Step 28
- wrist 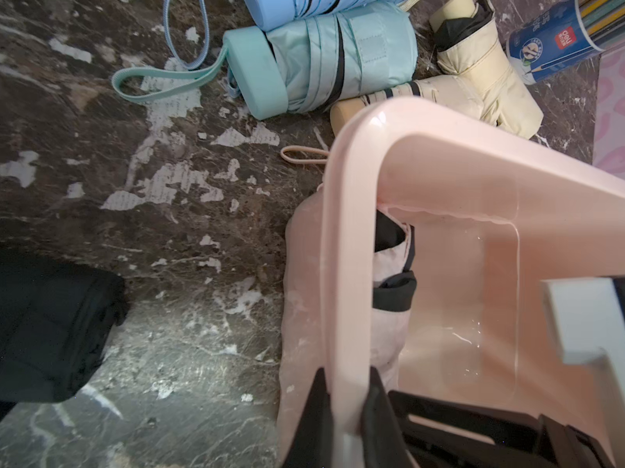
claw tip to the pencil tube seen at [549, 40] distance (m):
0.377
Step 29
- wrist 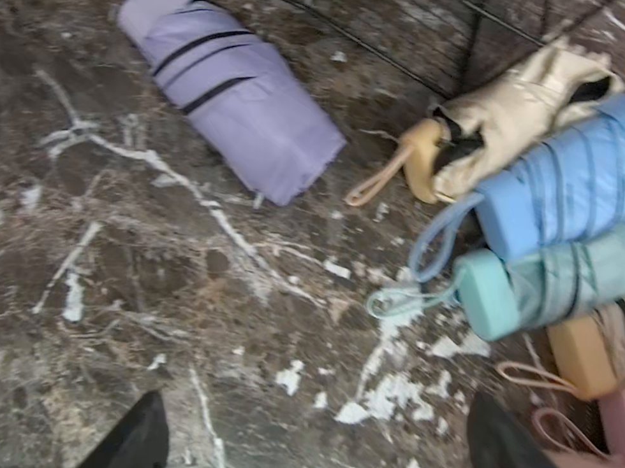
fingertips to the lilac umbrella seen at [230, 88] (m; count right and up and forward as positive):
-0.052, 0.013, 0.191
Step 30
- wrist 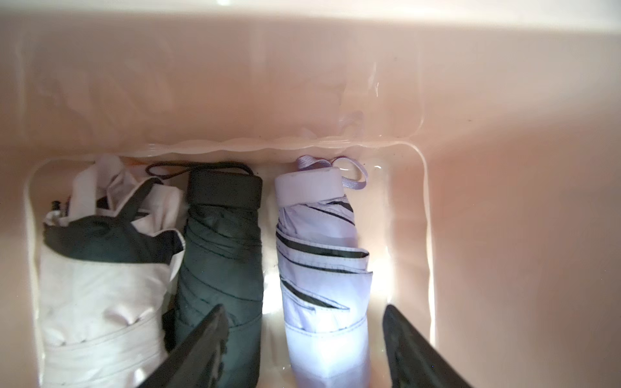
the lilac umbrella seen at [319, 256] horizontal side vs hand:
right
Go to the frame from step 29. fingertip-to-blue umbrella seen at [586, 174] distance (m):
0.256
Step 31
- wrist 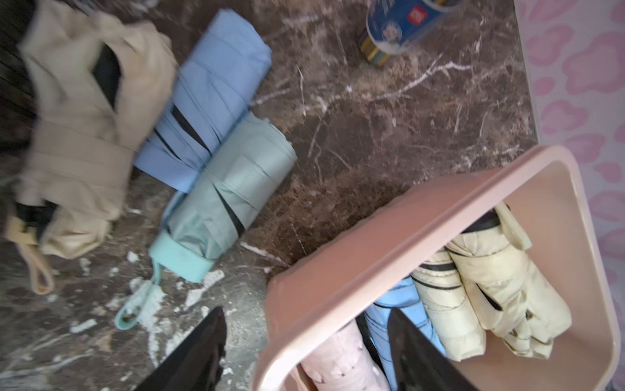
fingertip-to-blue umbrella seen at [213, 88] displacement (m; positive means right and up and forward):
-0.082, 0.079, 0.154
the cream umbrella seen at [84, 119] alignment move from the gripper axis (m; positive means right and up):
-0.154, 0.063
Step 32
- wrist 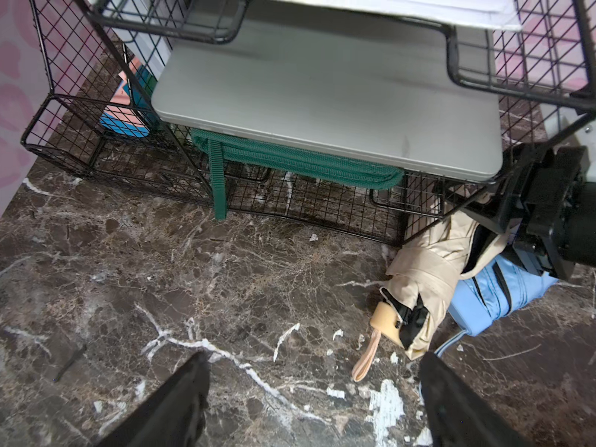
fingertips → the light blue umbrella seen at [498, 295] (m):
0.241
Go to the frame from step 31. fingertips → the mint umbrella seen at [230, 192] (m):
0.137
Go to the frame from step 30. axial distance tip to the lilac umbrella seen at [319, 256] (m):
0.055
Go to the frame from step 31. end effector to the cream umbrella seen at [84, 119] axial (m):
0.096
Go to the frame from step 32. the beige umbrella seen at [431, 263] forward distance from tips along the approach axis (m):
0.128
